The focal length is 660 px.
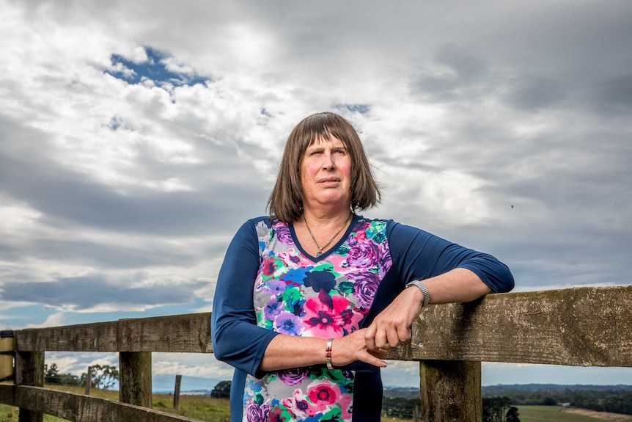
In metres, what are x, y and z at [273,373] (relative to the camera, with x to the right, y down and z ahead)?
(-0.14, 0.56, 2.24)

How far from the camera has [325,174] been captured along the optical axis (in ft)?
8.18

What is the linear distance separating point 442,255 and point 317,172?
22.1 inches

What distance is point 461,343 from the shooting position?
6.95 feet

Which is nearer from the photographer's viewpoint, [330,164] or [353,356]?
[353,356]

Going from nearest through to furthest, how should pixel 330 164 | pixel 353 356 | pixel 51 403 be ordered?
pixel 353 356 → pixel 330 164 → pixel 51 403

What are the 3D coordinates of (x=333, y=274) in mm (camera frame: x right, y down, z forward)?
(63, 224, 2305)

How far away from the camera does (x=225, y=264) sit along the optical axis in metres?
2.43

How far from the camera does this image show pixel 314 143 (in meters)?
2.52

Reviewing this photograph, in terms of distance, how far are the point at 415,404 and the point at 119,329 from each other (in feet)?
54.6

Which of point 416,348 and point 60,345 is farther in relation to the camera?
point 60,345

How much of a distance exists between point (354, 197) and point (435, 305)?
1.89ft

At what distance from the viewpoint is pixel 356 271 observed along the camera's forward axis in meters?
2.33

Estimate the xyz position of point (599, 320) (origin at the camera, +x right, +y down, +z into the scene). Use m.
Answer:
(0.76, 0.29, 1.75)

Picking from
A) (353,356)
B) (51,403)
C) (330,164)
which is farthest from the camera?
(51,403)

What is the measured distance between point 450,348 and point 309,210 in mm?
768

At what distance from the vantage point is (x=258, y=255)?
7.95 ft

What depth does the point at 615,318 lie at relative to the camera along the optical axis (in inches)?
67.6

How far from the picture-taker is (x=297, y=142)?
2.55 metres

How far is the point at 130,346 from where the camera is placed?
4234 millimetres

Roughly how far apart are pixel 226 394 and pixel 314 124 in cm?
1833

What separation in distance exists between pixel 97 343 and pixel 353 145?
3075mm
